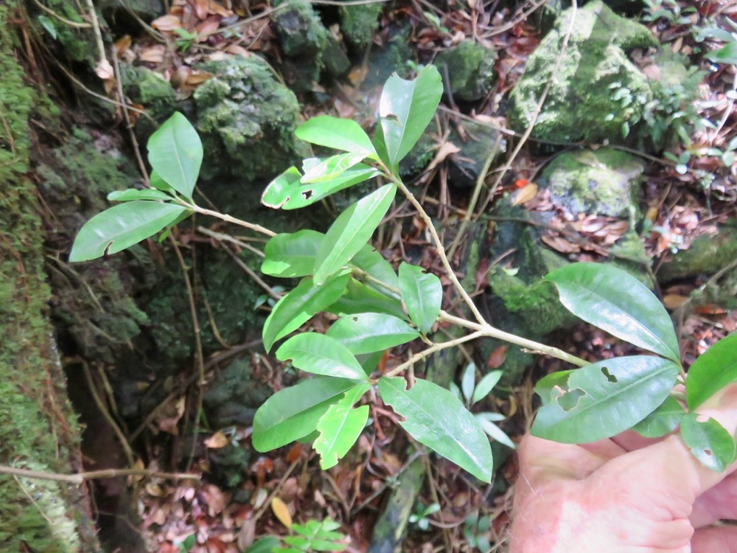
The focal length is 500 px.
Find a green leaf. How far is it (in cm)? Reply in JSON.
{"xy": [605, 398], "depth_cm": 28.3}
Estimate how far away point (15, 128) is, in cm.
36.7
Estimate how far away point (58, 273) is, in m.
0.41
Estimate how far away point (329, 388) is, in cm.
30.7
